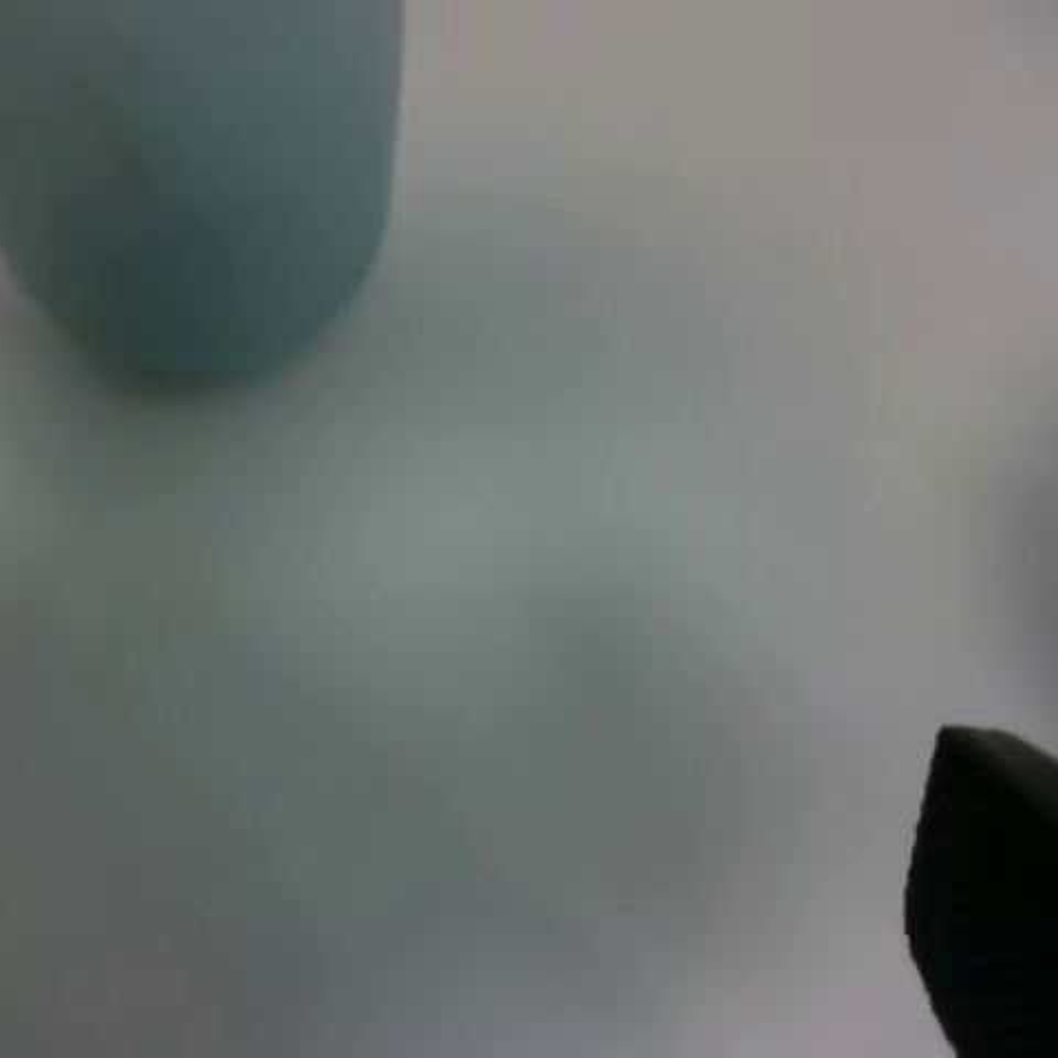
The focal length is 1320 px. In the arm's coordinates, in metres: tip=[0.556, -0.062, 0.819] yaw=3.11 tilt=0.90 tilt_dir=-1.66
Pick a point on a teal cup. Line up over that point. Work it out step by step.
Teal cup: pixel (181, 177)
Where the gripper would land: (381, 1013)
Error right in the picture ≈ -0.030 m
Error up in the picture ≈ 0.096 m
Picture right, in the arm's axes = (cos(yaw), sin(yaw)) = (cos(3.11), sin(3.11)) = (-1.000, 0.032)
Picture up, in the arm's axes = (-sin(yaw), cos(yaw)) = (-0.032, -1.000)
Move = error right * picture right + error up * picture up = -0.030 * (-1.000, 0.032) + 0.096 * (-0.032, -1.000) = (0.027, -0.097) m
Target = tip + move = (0.556, -0.062) + (0.027, -0.097) = (0.583, -0.159) m
Length of the move = sqrt(0.027^2 + (-0.097)^2) = 0.101 m
Already lined up (within 0.02 m)? 0.101 >= 0.02, so no
